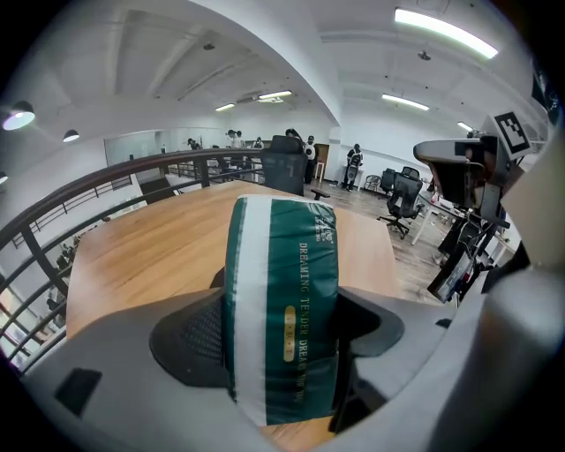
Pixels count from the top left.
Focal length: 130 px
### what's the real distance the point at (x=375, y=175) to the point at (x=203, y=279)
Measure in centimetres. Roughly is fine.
540 centimetres.

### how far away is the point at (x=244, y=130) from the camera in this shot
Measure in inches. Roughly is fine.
199 inches.

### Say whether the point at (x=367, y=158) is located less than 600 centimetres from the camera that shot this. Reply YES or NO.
YES.

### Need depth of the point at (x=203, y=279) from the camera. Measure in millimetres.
237 millimetres.

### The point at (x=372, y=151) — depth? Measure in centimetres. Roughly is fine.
369 centimetres.

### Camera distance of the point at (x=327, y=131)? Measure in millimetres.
4044 millimetres.

